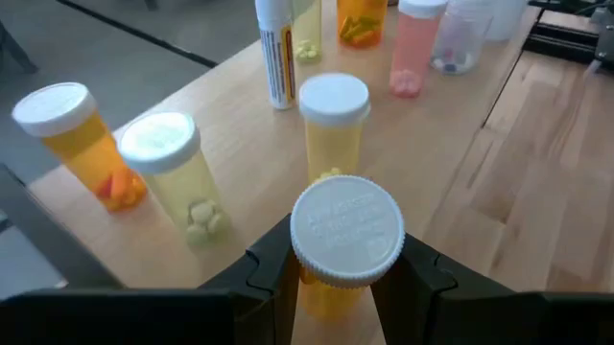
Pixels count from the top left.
Operator: In the actual world, pixel (87, 77) is how far from pixel (428, 288)? Use metres. Just the number.
Robot: 2.634
Operator: Give the 3D distance separating pixel (64, 63) and pixel (364, 154). Use metres. Just the number.
Robot: 2.839
Operator: What is the depth value of pixel (215, 102)? Use metres. Just the number.
Robot: 0.224
Operator: what is distance between pixel (215, 102) and pixel (515, 147)
Use metres. Just the number.
Robot: 0.363
